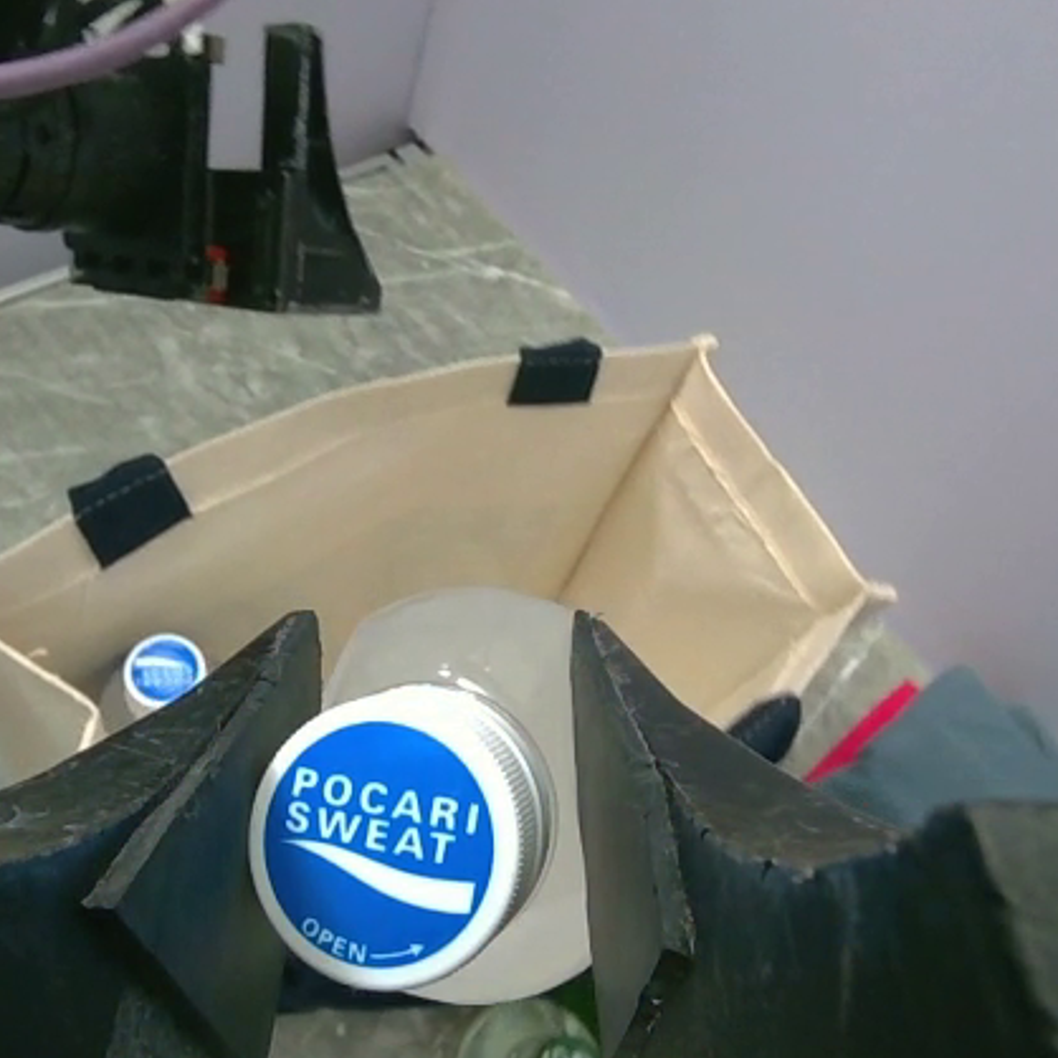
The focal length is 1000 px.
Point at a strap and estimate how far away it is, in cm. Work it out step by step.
Location: (135, 504)
Edge pixels: (81, 533), (170, 480)
Size in pixels = sqrt((170 - 81)**2 + (533 - 480)**2) = 104 px
Real size ~ 3.6 cm
Distance = focal length * real size / size in pixels = 1000 * 3.6 / 104 = 34.6 cm
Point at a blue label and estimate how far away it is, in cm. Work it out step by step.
Location: (375, 841)
Edge pixels: (295, 762), (461, 928)
Size in pixels = sqrt((461 - 295)**2 + (928 - 762)**2) = 235 px
Real size ~ 2.3 cm
Distance = focal length * real size / size in pixels = 1000 * 2.3 / 235 = 9.8 cm
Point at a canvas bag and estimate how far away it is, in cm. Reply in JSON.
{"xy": [601, 482], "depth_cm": 50.7}
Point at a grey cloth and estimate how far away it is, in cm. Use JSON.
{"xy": [960, 745], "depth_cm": 59.0}
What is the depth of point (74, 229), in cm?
35.0
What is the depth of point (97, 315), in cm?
70.4
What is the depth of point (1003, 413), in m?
0.58
